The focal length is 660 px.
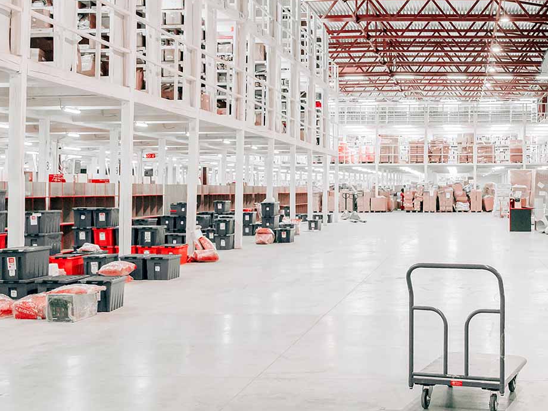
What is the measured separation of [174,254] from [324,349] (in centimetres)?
597

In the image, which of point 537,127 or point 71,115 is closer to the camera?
point 71,115

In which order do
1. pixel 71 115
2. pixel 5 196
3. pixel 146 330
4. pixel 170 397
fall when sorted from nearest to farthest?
pixel 170 397, pixel 146 330, pixel 5 196, pixel 71 115

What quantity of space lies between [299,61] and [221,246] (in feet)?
27.1

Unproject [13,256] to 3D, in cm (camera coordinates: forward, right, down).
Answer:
(827, -322, 63)

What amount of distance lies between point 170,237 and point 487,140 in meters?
34.0

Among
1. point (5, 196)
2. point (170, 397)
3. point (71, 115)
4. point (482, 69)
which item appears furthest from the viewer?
point (482, 69)

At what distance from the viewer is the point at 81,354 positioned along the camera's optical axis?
5949mm

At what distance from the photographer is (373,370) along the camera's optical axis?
5393 mm

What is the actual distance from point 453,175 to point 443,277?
58709 mm

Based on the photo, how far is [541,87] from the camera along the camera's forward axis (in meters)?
46.2

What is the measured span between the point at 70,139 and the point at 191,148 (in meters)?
8.17

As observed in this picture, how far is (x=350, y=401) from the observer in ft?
15.0

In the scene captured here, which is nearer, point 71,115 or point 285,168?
point 71,115

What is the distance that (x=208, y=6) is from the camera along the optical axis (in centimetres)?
1456

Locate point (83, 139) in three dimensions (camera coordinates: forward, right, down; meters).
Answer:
(20.90, -5.97, -2.09)

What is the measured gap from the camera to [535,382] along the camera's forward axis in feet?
16.6

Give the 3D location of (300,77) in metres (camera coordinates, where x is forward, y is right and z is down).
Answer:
(24.30, 0.98, -4.73)

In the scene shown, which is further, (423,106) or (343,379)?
(423,106)

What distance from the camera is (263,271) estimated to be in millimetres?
12124

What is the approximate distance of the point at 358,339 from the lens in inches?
258

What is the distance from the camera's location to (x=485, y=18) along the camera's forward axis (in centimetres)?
2761

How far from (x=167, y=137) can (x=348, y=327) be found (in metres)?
13.9
